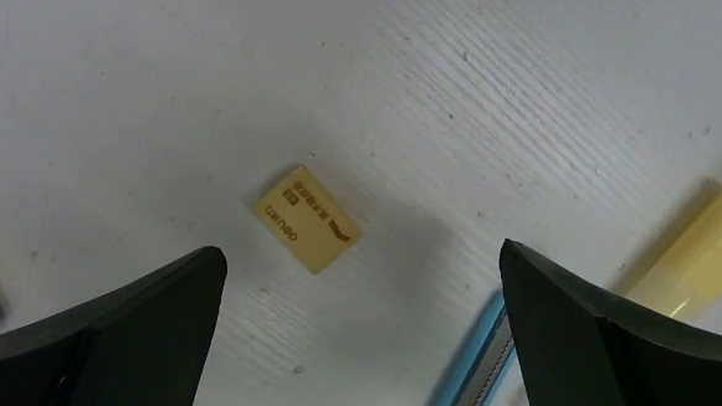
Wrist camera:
Edge to edge, the small tan eraser spans 3.1 centimetres.
The small tan eraser is at a depth of 16.5 centimetres.
